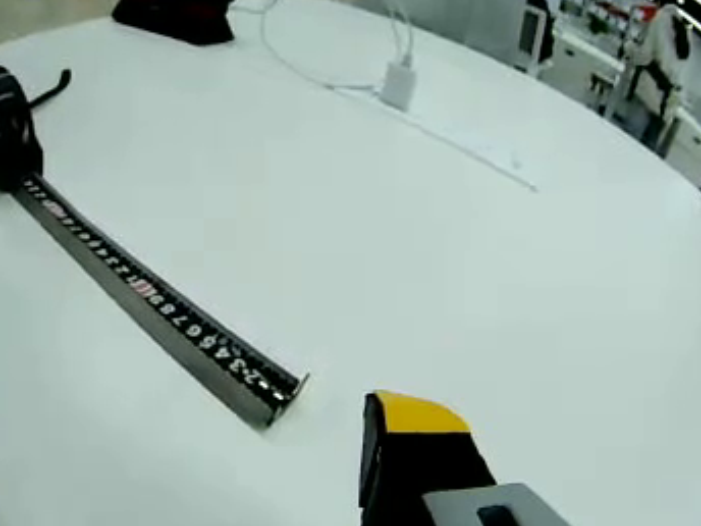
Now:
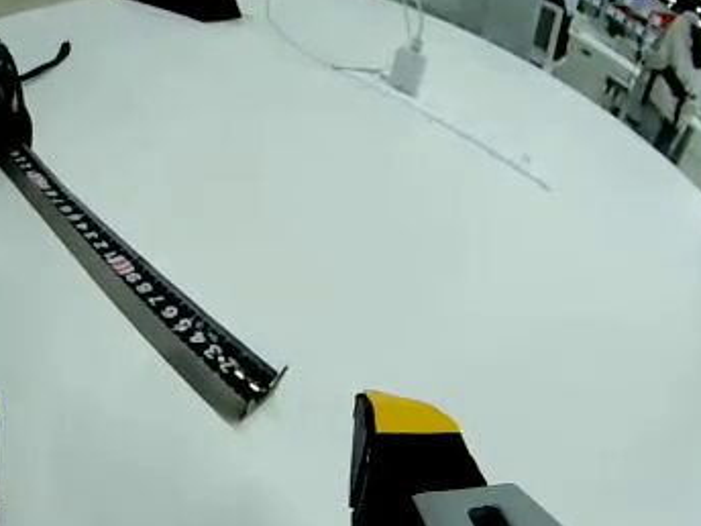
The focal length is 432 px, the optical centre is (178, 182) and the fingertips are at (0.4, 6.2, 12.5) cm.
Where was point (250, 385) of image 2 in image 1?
[274, 394]
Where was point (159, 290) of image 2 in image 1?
[182, 310]
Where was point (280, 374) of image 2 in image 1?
[302, 381]
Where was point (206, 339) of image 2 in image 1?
[231, 354]
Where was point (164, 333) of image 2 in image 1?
[190, 350]
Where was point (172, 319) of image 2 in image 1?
[196, 336]
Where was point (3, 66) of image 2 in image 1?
[14, 97]
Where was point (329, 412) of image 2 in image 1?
[346, 415]
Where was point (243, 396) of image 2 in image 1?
[269, 405]
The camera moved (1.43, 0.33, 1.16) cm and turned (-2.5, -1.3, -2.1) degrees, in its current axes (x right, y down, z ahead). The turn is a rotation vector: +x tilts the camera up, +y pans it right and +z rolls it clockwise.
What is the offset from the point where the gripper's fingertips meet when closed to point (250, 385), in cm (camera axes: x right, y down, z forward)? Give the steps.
Same point in image 1: (274, 394)
Lens distortion: too large to triangulate
Estimated depth ≈ 17.3 cm
Right of the camera ≈ 3.1 cm
Down from the camera ≈ 8.9 cm
From the fingertips = (right, down, depth) - fingertips = (3.1, 8.9, 17.3) - (0.4, 6.2, 12.5) = (2.7, 2.7, 4.8) cm
Is that point where the fingertips would close? no
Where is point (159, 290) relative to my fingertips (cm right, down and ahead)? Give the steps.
Same point in image 1: (182, 310)
Lens distortion: small
With the camera's turn undone = (182, 310) rotated by (2.5, 1.3, 2.1) degrees = (187, 290)
Parallax in x = 187 - 159 = 28 px
Pixels from centre = 187 - 178 = 9 px
Depth = (focal length × move right - pixels from centre × move ahead) / parallax = (432 × 1.43 - 9 × 1.16) / 28 = (617.76 - 10.44) / 28 = 607.32 / 28 = 21.7 cm
Right of the camera ≈ -1.0 cm
Down from the camera ≈ 5.6 cm
From the fingertips = (right, down, depth) - fingertips = (-1.0, 5.6, 21.7) - (0.4, 6.2, 12.5) = (-1.4, -0.6, 9.2) cm
Is that point where the fingertips would close? no
